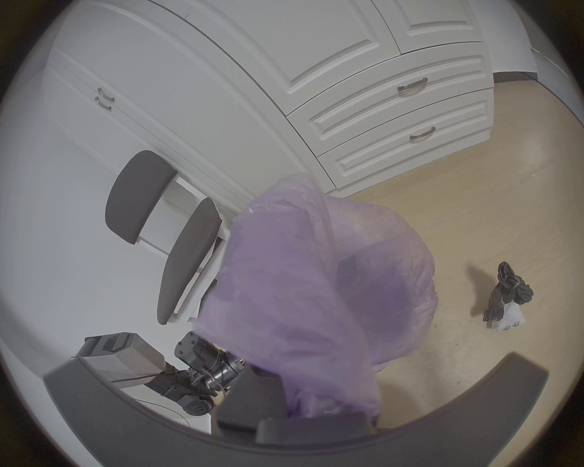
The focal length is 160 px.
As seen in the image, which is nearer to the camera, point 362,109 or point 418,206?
point 362,109

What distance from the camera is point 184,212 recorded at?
78.9 cm

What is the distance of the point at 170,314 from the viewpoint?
1.134ft

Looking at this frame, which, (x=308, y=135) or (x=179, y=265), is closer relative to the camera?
(x=179, y=265)

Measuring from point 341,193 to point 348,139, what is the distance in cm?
26.2

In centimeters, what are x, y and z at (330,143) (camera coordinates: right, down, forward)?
(13.4, -31.1, 49.2)

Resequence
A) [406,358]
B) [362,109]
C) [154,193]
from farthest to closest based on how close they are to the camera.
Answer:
[154,193] → [362,109] → [406,358]

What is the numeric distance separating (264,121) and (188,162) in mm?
361

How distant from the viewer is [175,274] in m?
0.388

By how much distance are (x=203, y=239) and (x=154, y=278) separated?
0.778 meters

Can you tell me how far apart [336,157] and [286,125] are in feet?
0.709

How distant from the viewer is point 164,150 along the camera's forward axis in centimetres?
47.7

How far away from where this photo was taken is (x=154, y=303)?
686mm

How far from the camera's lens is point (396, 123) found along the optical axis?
397 millimetres

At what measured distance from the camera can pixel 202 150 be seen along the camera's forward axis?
50.1 cm

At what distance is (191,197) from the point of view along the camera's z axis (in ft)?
2.261

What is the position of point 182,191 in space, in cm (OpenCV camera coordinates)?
(-52.8, -20.8, 65.4)

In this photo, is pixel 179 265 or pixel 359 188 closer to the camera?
pixel 179 265

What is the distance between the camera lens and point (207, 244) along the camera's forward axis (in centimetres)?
34.9

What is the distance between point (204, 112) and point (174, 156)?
241 millimetres

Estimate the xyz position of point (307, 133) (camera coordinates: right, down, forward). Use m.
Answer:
(0.053, -0.329, 0.465)

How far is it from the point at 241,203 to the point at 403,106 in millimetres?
768

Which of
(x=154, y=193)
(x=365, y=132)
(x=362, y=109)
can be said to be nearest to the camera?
(x=362, y=109)
